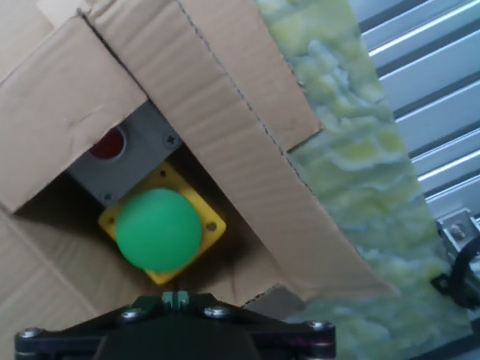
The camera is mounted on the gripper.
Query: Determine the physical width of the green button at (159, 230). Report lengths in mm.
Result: 56
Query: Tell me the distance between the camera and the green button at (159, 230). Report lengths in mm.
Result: 296
